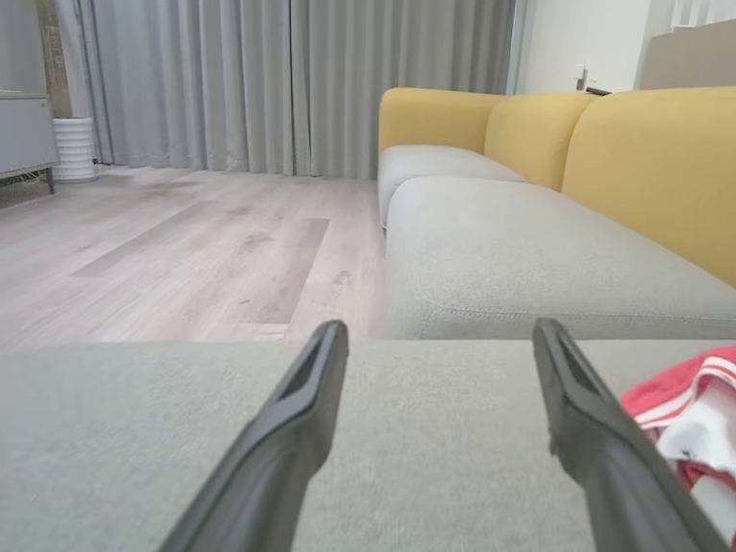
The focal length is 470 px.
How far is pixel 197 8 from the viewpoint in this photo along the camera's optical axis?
11.088 ft

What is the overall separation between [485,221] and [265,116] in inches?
120.24

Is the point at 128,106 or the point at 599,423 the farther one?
the point at 128,106

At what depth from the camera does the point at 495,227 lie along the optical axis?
85.5 centimetres

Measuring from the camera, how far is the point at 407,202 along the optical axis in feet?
3.970

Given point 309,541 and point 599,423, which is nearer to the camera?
point 599,423

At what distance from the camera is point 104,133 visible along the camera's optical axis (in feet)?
11.989

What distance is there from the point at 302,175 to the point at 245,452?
3683 mm

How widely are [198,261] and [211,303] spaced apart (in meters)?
0.389

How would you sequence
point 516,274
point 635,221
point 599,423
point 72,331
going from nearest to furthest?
point 599,423 → point 516,274 → point 635,221 → point 72,331

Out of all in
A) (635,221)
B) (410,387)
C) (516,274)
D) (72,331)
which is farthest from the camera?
(72,331)

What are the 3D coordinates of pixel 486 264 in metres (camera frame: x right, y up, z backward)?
(0.177, 0.018, -0.681)

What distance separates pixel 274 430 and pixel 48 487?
252 mm

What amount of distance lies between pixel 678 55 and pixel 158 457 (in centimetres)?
179.6

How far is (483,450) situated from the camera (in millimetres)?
267

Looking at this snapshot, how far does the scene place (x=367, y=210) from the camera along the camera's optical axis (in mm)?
2643

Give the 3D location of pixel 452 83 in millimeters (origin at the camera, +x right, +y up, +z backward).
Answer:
(630, 1434, -3472)

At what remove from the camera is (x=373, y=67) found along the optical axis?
346.9 cm

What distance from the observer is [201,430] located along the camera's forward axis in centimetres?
29.7

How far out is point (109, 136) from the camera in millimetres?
3656

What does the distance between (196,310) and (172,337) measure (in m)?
0.154

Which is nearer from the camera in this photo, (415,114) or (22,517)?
(22,517)

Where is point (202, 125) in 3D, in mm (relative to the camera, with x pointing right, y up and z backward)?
(-1187, 1092, -3632)
